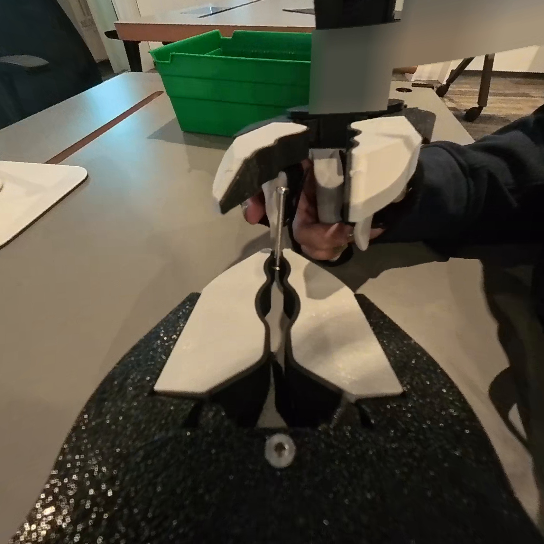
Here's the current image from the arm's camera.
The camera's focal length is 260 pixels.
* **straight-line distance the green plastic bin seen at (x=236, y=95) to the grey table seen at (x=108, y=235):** 25.0 cm
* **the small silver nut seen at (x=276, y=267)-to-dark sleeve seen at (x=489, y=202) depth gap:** 9.7 cm
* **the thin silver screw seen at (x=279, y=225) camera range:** 11.7 cm
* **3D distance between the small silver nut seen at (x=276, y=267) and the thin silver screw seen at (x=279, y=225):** 2.0 cm
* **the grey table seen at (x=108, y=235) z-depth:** 25.8 cm
